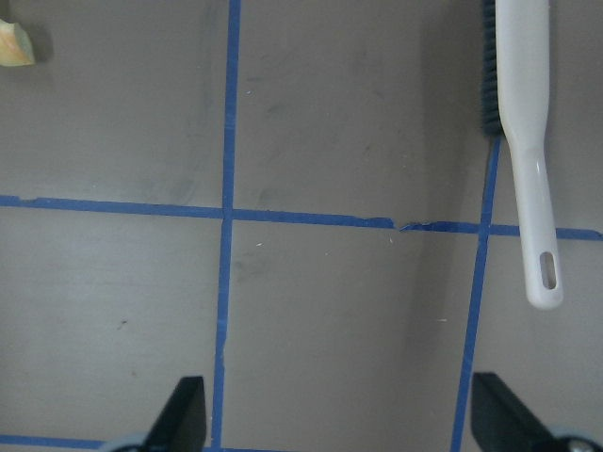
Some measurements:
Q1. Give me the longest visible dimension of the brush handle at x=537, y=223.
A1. 12.2 centimetres.

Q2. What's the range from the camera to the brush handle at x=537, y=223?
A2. 32.8 centimetres.

